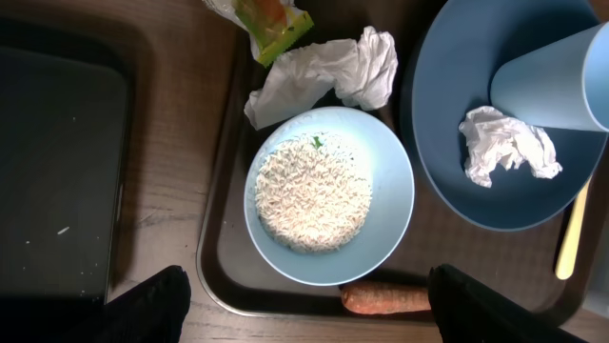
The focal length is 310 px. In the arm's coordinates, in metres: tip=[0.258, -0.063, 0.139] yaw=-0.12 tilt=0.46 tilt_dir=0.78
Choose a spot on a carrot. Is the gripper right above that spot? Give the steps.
Carrot: at (371, 298)
Spot straight below the gripper: (253, 206)
Gap right in the image ~ 0.093 m
Gap up in the image ~ -0.081 m
Image right, in the arm's axes = (cos(yaw), sin(yaw)) = (cos(-0.12), sin(-0.12)) = (0.993, -0.120)
Image up, in the arm's axes = (-sin(yaw), cos(yaw)) = (0.120, 0.993)
Move = gap right * image right + gap up * image up = 0.093 * (0.993, -0.120) + (-0.081) * (0.120, 0.993) = (0.083, -0.092) m
Goal = tip + move = (0.258, -0.063) + (0.083, -0.092) = (0.341, -0.155) m
Length of the move = sqrt(0.083**2 + (-0.092)**2) = 0.124 m
Lined up (within 0.02 m)? 0.124 >= 0.02, so no
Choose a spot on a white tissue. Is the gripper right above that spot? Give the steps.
White tissue: at (506, 142)
Spot straight below the gripper: (253, 206)
Gap right in the image ~ 0.205 m
Gap up in the image ~ 0.044 m
Image right, in the arm's axes = (cos(yaw), sin(yaw)) = (cos(-0.12), sin(-0.12)) = (0.993, -0.120)
Image up, in the arm's axes = (-sin(yaw), cos(yaw)) = (0.120, 0.993)
Move = gap right * image right + gap up * image up = 0.205 * (0.993, -0.120) + 0.044 * (0.120, 0.993) = (0.209, 0.019) m
Goal = tip + move = (0.258, -0.063) + (0.209, 0.019) = (0.467, -0.044) m
Length of the move = sqrt(0.209**2 + 0.019**2) = 0.210 m
Lined up (within 0.02 m)? 0.210 >= 0.02, so no
